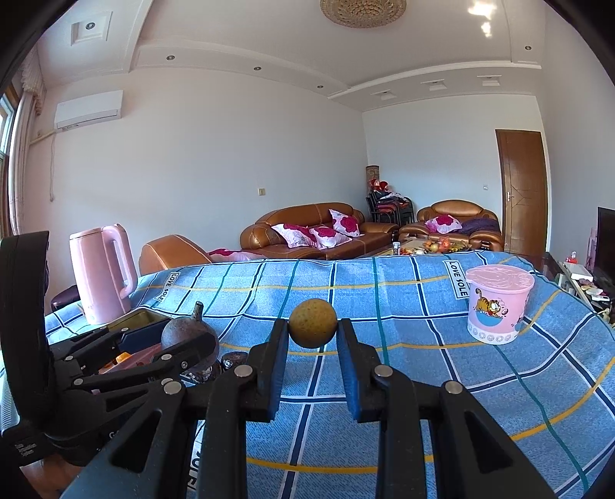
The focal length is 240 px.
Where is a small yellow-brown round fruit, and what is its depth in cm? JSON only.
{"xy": [312, 321], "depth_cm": 11.6}
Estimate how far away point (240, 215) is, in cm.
265.7
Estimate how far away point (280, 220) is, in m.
2.747
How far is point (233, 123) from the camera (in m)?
2.398
